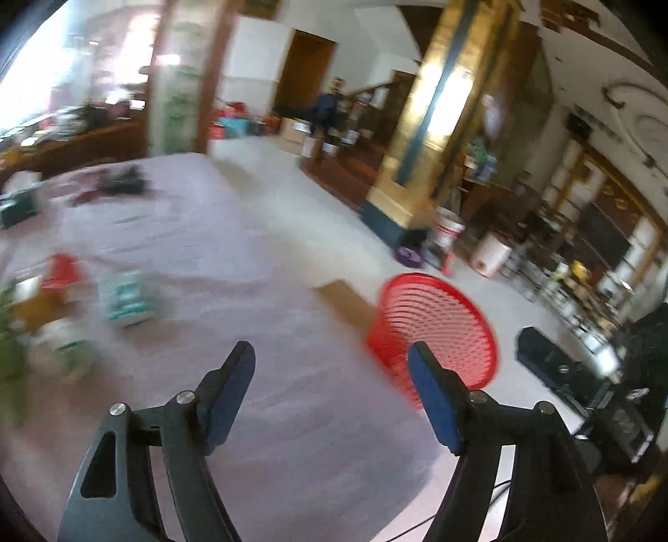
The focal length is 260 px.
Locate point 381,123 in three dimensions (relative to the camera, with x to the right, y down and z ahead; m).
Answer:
(0.669, -2.101, 3.004)

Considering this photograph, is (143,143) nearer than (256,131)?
Yes

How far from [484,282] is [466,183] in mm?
980

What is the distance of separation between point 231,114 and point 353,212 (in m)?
2.75

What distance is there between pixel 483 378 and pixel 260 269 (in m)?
0.34

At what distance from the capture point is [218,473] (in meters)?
0.15

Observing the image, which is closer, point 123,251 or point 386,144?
point 123,251

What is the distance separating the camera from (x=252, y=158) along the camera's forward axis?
2.85 meters

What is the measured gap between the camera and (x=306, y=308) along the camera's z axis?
12.29 inches

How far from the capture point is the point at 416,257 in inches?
79.24

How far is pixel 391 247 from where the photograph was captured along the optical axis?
2.09 m

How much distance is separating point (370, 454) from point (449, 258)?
2201 mm

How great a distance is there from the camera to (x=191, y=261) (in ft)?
1.06

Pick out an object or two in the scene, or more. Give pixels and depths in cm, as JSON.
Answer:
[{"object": "cloth-covered table", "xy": [259, 259], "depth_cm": 36.1}]

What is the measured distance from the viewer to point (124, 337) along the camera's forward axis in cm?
20.9

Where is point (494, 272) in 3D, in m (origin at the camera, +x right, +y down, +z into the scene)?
(1.823, -0.058, 2.476)

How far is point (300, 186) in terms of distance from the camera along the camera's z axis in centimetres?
253.9

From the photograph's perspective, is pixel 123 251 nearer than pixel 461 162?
Yes
